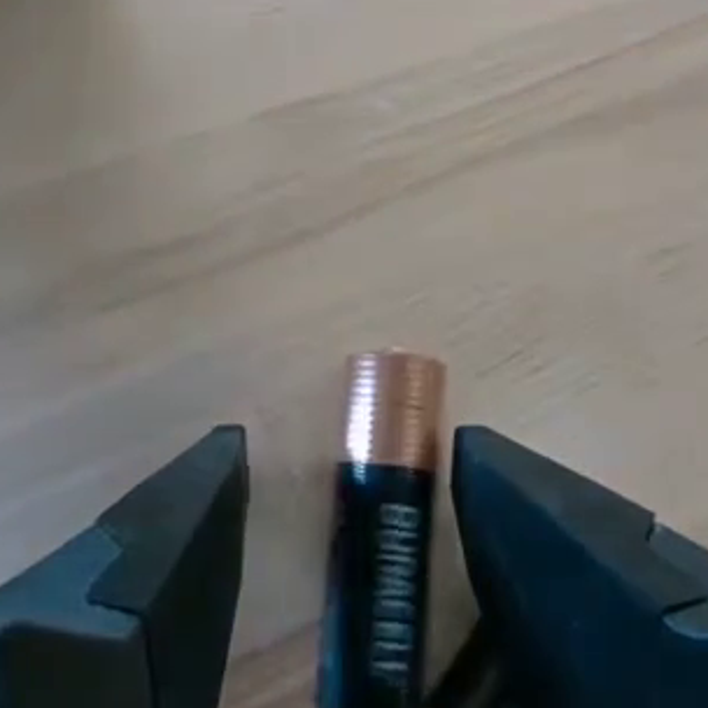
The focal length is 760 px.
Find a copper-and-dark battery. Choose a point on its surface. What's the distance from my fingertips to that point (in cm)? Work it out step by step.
Where the fingertips would meet: pixel (361, 464), depth ≈ 11.0 cm
Copper-and-dark battery: pixel (397, 380), depth ≈ 10.8 cm
Forward = object depth − fingertip depth = 10.8 − 11.0 = -0.2 cm
Right of the fingertips ≈ 0.5 cm
Down from the fingertips ≈ -1.2 cm
Total distance = √(forward² + right² + down²) = √((-0.2)² + 0.5² + (-1.2)²) = 1.3 cm
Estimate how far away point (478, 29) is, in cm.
13.7
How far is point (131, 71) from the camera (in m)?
0.127
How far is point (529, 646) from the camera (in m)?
0.082
